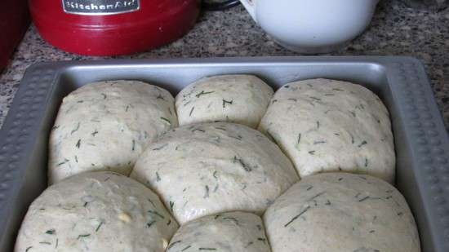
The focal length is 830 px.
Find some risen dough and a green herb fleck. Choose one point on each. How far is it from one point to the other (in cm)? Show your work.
Risen dough: pixel (214, 170), depth ≈ 52.8 cm
Green herb fleck: pixel (297, 216), depth ≈ 50.1 cm
Difference in the image plane ≈ 5.7 cm
Depth difference = 52.8 - 50.1 = 2.7 cm
Distance = sqrt(difference in the image plane^2 + depth difference^2) = sqrt(5.7^2 + 2.7^2) = 6.3 cm
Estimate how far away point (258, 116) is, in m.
0.590
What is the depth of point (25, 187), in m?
0.530
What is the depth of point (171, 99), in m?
0.606
